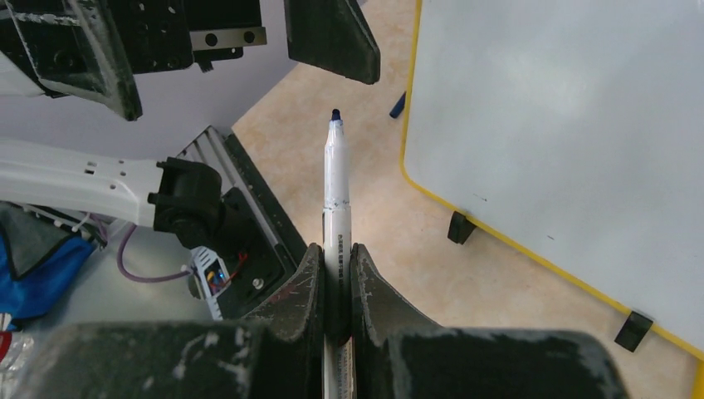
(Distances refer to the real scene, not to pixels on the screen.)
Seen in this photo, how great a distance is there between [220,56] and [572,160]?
0.800 feet

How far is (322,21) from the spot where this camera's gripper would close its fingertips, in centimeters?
9.8

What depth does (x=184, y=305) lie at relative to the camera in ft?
1.68

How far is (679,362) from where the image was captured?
0.844 ft

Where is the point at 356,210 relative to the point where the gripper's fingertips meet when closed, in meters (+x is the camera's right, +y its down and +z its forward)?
(0.009, -0.009, 0.306)

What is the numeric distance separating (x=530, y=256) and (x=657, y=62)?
0.17 metres

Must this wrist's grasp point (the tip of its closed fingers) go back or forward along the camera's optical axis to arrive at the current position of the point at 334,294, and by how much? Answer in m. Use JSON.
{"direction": "back", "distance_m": 0.060}

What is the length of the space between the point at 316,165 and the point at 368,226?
143 mm

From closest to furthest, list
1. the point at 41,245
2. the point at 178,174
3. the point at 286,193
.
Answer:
1. the point at 178,174
2. the point at 286,193
3. the point at 41,245

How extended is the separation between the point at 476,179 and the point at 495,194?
21 millimetres

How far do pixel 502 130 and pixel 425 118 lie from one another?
82 millimetres

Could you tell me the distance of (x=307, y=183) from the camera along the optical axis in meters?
0.52

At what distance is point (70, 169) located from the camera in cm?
36.4

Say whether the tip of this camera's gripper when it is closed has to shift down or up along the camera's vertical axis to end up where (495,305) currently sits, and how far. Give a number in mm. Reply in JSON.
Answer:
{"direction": "down", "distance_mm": 75}

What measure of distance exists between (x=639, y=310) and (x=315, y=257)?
0.868 ft

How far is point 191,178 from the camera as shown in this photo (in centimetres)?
41.3

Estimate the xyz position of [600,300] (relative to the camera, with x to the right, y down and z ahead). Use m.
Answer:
(0.206, 0.082, 0.295)

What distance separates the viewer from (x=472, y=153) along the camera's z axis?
322 millimetres

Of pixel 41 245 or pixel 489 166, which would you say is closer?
pixel 489 166

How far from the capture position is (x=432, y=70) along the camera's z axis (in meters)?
0.33

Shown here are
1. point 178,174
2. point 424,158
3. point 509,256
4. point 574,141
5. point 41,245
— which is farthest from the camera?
point 41,245

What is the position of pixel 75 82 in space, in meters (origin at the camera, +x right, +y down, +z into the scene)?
(-0.102, -0.044, 0.131)

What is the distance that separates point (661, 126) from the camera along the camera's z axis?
212 millimetres

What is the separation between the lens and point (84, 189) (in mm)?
368

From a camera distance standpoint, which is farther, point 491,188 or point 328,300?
point 491,188

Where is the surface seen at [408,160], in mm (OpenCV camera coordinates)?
(61, -44, 390)

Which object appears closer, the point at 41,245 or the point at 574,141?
the point at 574,141
